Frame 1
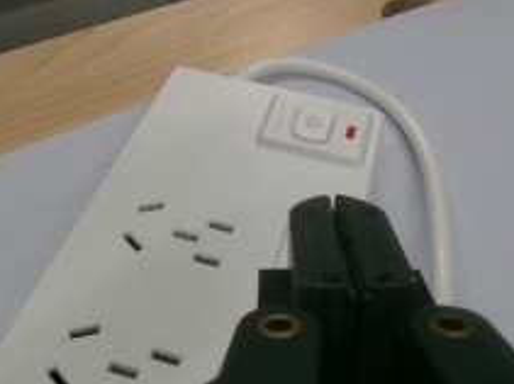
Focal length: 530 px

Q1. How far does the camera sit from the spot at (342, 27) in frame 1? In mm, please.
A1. ~318mm.

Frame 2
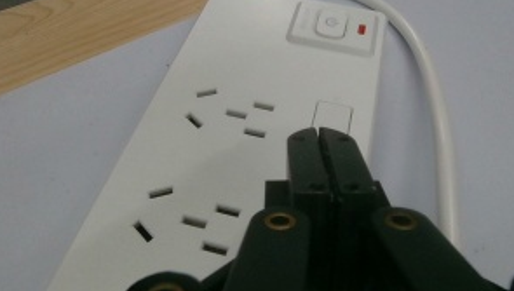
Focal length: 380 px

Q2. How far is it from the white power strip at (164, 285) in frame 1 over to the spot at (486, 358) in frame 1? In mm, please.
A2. ~103mm.

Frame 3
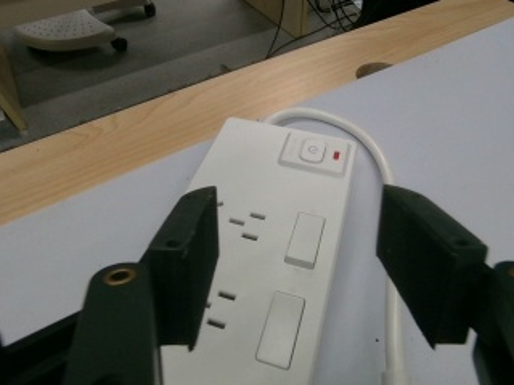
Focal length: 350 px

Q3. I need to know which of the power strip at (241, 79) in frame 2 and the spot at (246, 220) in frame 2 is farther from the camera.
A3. The power strip at (241, 79) in frame 2.

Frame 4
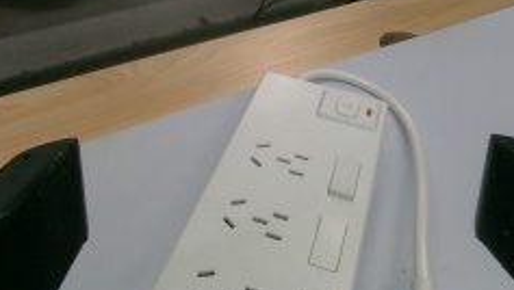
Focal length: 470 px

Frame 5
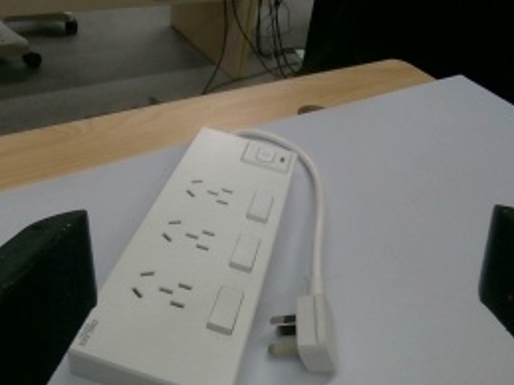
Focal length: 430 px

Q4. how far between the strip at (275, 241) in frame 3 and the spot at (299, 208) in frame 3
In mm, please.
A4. ~24mm.

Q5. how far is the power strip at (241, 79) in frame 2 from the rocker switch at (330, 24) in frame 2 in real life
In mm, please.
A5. ~49mm.

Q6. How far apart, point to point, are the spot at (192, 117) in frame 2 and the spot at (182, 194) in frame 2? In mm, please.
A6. ~31mm.

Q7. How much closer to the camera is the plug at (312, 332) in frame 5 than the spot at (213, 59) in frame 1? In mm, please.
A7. 67mm.

